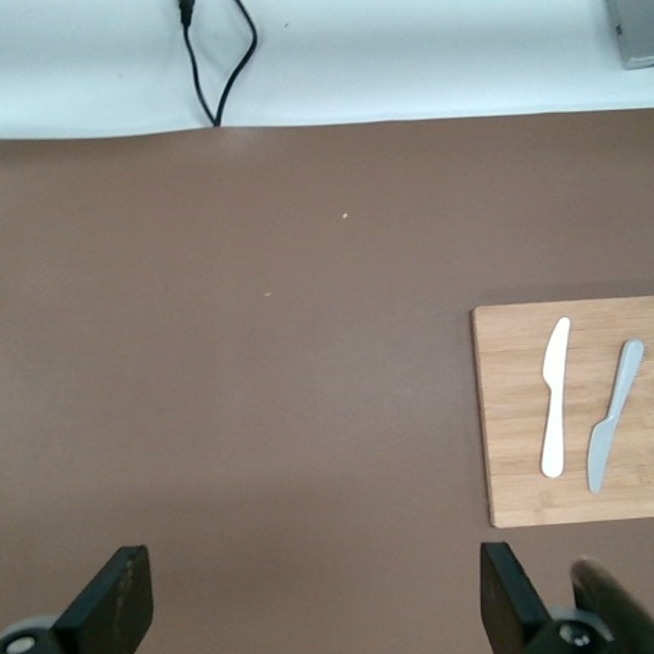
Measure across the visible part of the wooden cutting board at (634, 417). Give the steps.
Real size ≈ 23.6 cm
Edges: (626, 299), (642, 516)
Apparent size = sqrt((642 - 626)^2 + (516 - 299)^2) = 218 px
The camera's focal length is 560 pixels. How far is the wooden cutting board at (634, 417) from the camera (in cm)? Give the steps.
Distance from the camera = focal length * real size / apparent size = 560 * 23.6 / 218 = 60.6 cm
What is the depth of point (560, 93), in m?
0.674
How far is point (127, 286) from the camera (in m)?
0.626
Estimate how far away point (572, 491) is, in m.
0.589
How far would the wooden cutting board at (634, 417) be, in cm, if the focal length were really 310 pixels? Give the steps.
Distance from the camera = focal length * real size / apparent size = 310 * 23.6 / 218 = 33.6 cm
